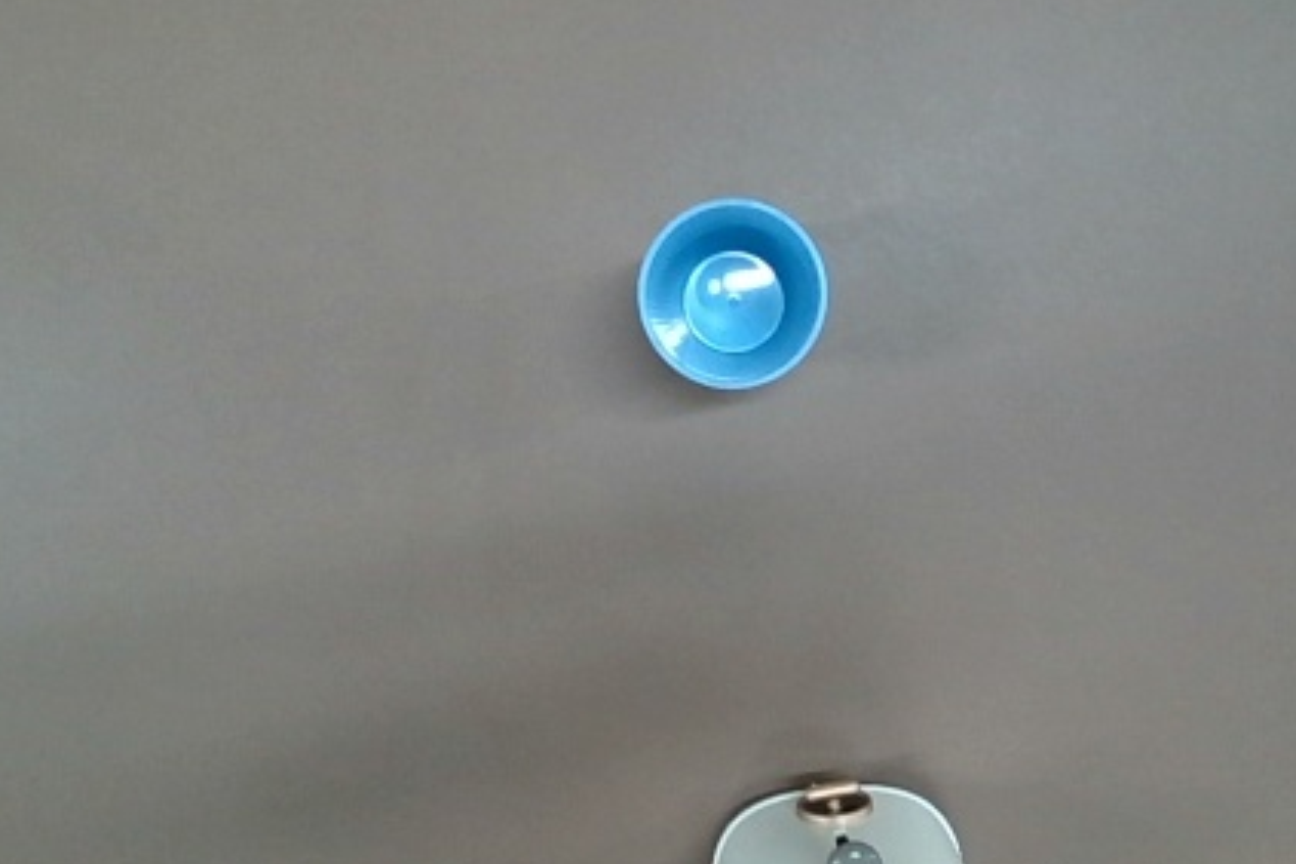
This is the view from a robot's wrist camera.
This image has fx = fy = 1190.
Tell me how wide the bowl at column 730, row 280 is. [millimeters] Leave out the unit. 87
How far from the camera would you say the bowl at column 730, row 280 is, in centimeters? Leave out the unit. 57.7
